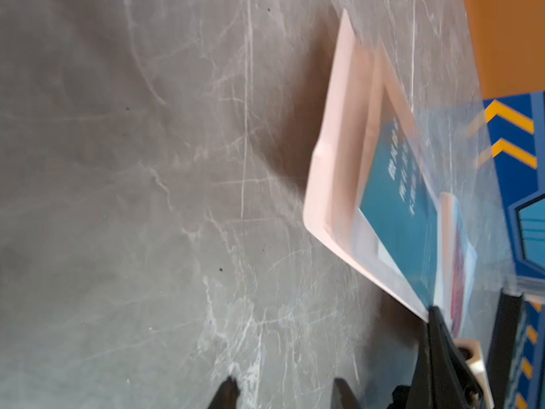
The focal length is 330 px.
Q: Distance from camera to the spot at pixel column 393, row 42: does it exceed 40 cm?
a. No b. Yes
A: a.
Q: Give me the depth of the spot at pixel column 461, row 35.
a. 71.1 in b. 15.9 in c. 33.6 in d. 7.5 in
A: b.
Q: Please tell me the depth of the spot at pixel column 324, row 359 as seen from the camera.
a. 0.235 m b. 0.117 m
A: a.
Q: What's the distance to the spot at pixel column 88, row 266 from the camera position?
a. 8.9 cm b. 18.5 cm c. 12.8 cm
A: c.
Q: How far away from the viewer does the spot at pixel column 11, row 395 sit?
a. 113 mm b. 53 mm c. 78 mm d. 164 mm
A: a.
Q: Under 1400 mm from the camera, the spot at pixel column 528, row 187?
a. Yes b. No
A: a.
